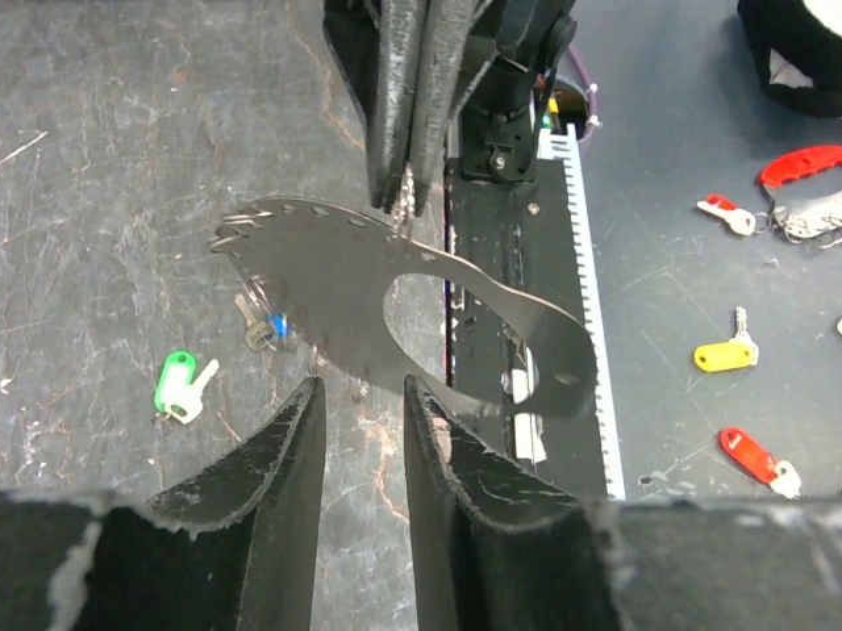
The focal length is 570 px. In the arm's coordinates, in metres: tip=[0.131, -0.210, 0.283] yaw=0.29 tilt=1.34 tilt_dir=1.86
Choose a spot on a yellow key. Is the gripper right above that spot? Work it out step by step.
Yellow key: pixel (730, 355)
Where the gripper would land: (351, 518)
Error right in the picture ~ 0.309 m
Error up in the picture ~ 0.126 m
Picture right, in the arm's axes = (cos(yaw), sin(yaw)) = (cos(0.29), sin(0.29)) = (0.958, 0.286)
Picture up, in the arm's axes = (-sin(yaw), cos(yaw)) = (-0.286, 0.958)
Move = error right * picture right + error up * picture up = 0.309 * (0.958, 0.286) + 0.126 * (-0.286, 0.958) = (0.260, 0.209) m
Goal = tip + move = (0.131, -0.210) + (0.260, 0.209) = (0.391, -0.001) m
Distance to move = sqrt(0.260**2 + 0.209**2) = 0.334 m
Lined up (within 0.02 m)? 0.334 >= 0.02, so no
